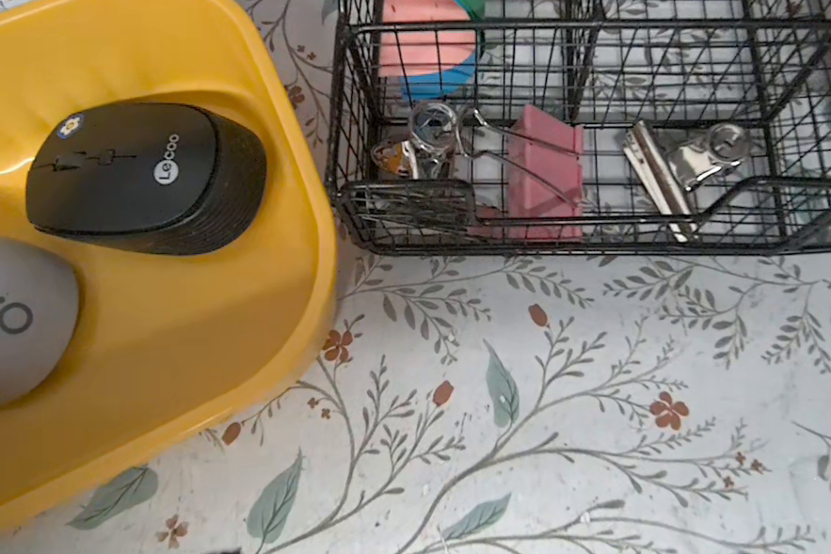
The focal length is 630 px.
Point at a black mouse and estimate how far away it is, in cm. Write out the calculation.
Pixel: (143, 175)
Edges: (33, 161), (264, 190)
Span in the image = sqrt((264 - 33)^2 + (190 - 161)^2) = 233 px
True span: about 9.6 cm
Distance from the camera = focal length * true span / span in the image = 630 * 9.6 / 233 = 26.0 cm
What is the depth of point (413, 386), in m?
0.264
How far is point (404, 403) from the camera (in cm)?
26.1
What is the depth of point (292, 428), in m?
0.257
